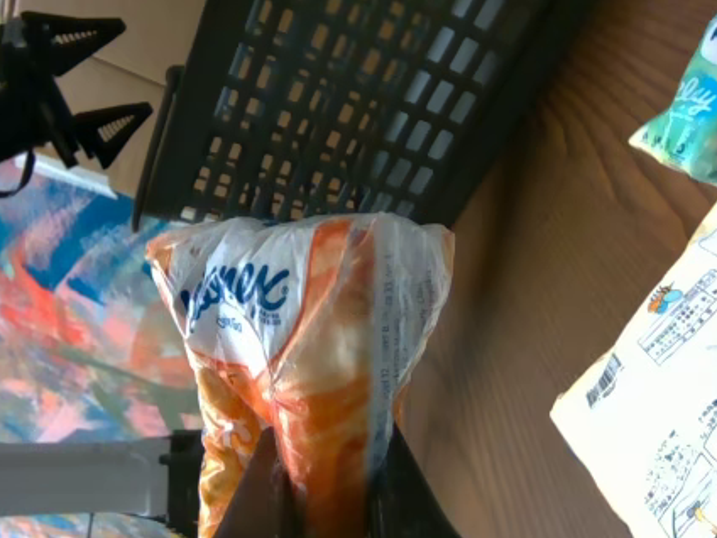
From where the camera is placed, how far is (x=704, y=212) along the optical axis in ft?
0.91

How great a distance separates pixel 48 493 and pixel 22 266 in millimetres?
681

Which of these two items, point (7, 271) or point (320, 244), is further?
point (7, 271)

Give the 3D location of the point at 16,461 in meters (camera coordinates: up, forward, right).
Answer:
(-0.168, 0.455, -0.300)

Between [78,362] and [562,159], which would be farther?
[78,362]

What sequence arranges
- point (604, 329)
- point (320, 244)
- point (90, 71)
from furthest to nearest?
point (90, 71) > point (604, 329) > point (320, 244)

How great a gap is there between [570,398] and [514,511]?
9.3 centimetres

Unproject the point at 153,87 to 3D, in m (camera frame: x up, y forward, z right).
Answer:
(0.281, 0.823, -0.318)

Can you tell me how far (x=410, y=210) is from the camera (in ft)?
1.67

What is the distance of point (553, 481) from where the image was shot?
303 mm

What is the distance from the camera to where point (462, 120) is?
466mm

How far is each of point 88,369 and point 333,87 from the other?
97.4 cm

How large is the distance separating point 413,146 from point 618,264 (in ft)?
0.69

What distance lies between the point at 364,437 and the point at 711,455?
16.0 cm

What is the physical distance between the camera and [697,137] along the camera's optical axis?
0.842 feet

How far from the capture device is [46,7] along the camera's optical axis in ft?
2.49

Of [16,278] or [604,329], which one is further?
[16,278]

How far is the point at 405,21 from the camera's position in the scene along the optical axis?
0.41 m

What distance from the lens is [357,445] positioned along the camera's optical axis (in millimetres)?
74

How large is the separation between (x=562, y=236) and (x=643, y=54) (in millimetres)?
125

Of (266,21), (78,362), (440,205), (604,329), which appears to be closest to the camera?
(604,329)

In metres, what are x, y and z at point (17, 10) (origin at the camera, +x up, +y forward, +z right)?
(0.378, 0.758, -0.498)

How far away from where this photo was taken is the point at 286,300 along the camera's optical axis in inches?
2.99
